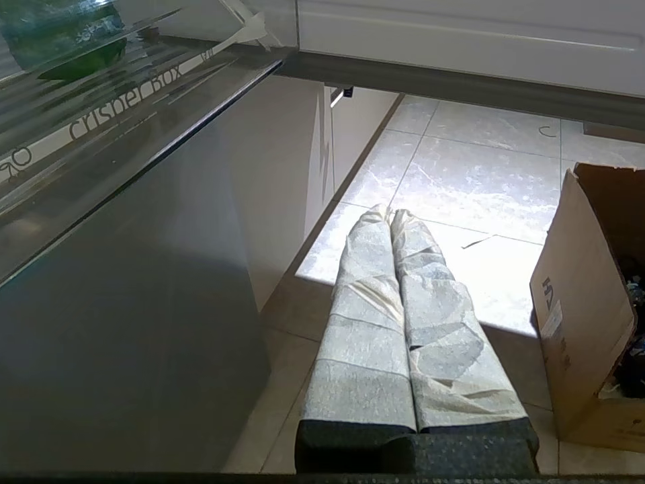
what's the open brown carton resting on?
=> The tiled floor
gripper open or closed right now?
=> Closed
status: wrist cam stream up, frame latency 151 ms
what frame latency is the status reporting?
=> The reported frame latency is 151 ms.
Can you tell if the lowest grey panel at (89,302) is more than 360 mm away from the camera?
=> Yes
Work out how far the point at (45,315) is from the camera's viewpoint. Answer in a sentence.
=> In this image, the depth of the point at (45,315) is roughly 445 mm.
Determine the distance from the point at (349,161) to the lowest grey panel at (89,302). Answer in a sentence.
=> The straight-line distance between the point at (349,161) and the lowest grey panel at (89,302) is 1347 mm.
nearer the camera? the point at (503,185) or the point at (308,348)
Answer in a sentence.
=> From the camera's viewpoint, the closer of the point at (503,185) and the point at (308,348) is the point at (308,348).
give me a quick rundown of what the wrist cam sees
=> The camera looks down past two tape-wrapped gripper fingers towards a pale tiled floor with a bright patch of light. On the left is an open fridge with a clear drawer marked as a crisper box and a grey panel below it. An open brown carton with dark items inside stands on the right.
